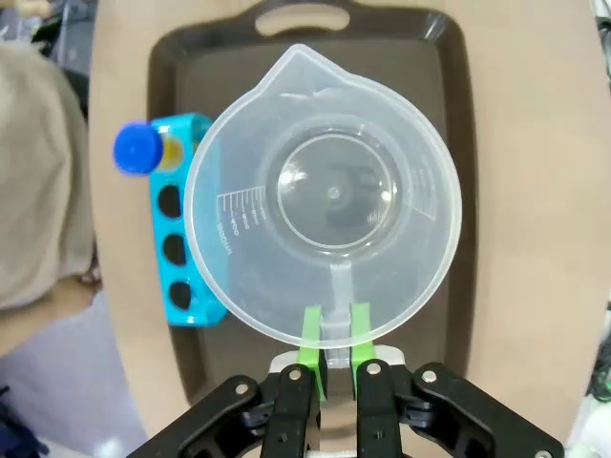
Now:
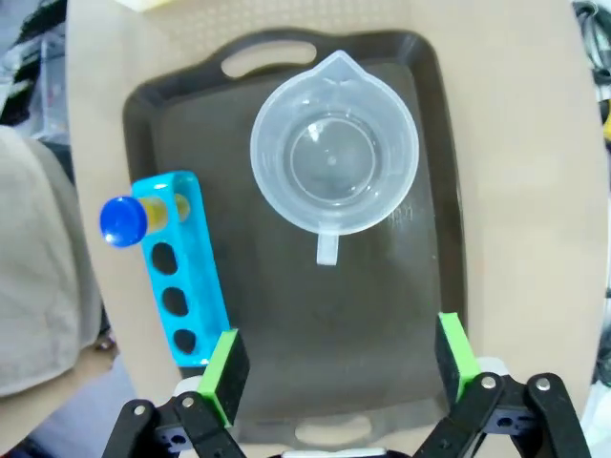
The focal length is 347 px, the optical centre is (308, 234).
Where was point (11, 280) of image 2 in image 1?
[7, 214]
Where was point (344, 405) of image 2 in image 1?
[336, 384]
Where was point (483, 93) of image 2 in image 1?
[507, 82]
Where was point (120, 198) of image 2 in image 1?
[139, 125]
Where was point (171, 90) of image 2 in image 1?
[200, 39]
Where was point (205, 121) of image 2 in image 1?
[231, 74]
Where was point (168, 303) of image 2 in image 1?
[168, 250]
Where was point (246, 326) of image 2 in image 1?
hidden
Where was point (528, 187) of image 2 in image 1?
[543, 179]
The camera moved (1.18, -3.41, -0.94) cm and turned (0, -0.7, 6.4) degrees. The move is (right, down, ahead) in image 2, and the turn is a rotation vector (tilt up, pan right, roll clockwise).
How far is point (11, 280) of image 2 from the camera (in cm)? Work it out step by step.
Match in image 1: (7, 214)
Lens distortion: too large to triangulate
Depth by eye: about 27.0 cm
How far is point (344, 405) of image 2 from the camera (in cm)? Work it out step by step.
Match in image 1: (336, 384)
Lens distortion: too large to triangulate
Depth by eye: about 34.7 cm
